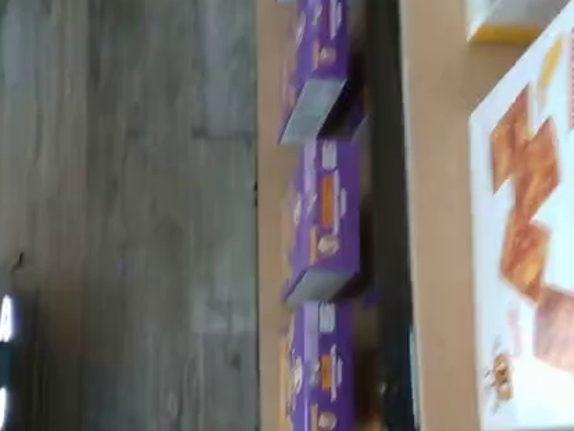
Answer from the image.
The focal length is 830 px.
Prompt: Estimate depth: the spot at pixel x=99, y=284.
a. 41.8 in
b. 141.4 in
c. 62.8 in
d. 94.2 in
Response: a

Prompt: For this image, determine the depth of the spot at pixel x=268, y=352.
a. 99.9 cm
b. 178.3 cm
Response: a

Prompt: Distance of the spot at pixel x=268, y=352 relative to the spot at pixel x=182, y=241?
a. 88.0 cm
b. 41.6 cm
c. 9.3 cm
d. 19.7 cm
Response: d

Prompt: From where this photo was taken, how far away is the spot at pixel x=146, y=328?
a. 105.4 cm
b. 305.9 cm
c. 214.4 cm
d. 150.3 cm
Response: a

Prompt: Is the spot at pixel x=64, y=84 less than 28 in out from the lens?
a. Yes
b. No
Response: b

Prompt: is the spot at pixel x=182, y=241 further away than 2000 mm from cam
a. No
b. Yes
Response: a

